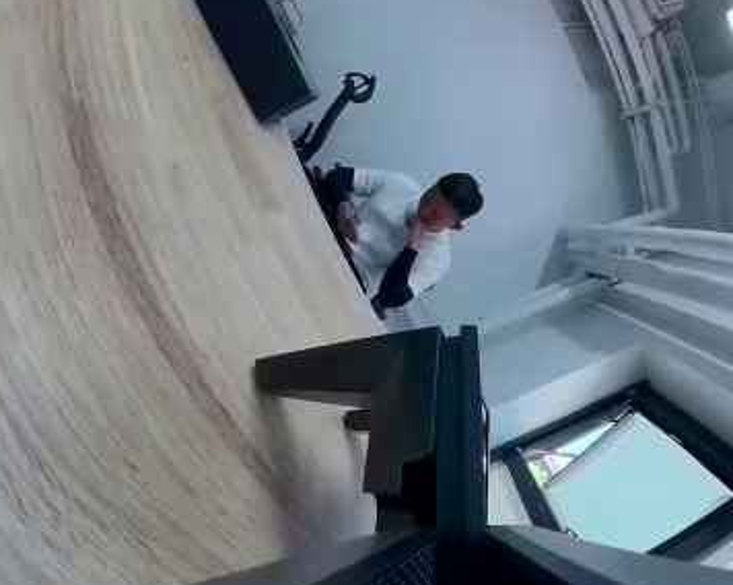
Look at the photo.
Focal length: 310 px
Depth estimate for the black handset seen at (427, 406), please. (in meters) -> Looking through the camera, the black handset seen at (427, 406) is about 0.11 m away.
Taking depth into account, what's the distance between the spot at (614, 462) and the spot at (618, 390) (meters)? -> The real-world distance between the spot at (614, 462) and the spot at (618, 390) is approximately 0.40 m.
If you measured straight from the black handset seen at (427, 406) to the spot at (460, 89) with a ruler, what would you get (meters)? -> The actual distance between the black handset seen at (427, 406) and the spot at (460, 89) is close to 2.59 m.
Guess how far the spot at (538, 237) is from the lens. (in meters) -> From where the picture was taken, the spot at (538, 237) is about 2.21 m away.
